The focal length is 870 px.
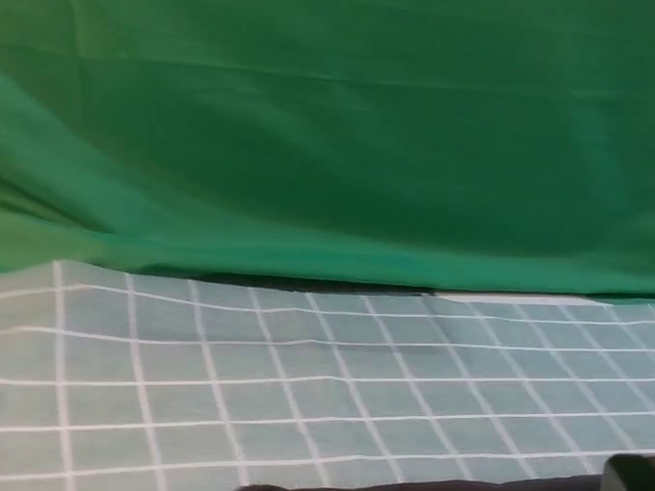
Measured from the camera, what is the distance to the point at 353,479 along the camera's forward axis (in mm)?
502

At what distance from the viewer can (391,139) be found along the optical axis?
0.657m

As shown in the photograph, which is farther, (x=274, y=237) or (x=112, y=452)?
(x=274, y=237)

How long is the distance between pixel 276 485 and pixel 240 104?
27.1 centimetres

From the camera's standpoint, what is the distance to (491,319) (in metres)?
0.700

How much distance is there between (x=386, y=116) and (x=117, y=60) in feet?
0.634

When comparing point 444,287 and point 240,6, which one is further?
point 444,287

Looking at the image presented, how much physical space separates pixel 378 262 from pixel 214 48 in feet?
0.692

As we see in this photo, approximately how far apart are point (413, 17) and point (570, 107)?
15.0cm

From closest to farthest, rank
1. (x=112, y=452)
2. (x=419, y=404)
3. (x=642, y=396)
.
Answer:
(x=112, y=452) < (x=419, y=404) < (x=642, y=396)

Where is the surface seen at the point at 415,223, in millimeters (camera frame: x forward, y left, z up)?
(702, -71, 17)

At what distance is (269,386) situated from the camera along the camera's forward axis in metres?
0.561

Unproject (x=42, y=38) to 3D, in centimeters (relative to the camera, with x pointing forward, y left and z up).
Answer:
(56.7, 18.1, 13.1)

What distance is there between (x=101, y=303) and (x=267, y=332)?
11.4 cm

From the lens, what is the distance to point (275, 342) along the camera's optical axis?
60.3cm

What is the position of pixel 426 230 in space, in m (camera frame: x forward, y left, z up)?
(0.708, -0.080, 0.012)

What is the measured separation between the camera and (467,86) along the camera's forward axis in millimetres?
646

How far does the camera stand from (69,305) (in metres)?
0.574

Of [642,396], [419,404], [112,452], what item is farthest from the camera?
[642,396]

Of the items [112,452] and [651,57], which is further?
[651,57]

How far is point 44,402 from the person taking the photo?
1.648ft

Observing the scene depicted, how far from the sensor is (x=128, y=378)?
1.758 feet

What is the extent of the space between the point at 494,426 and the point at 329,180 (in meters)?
0.221
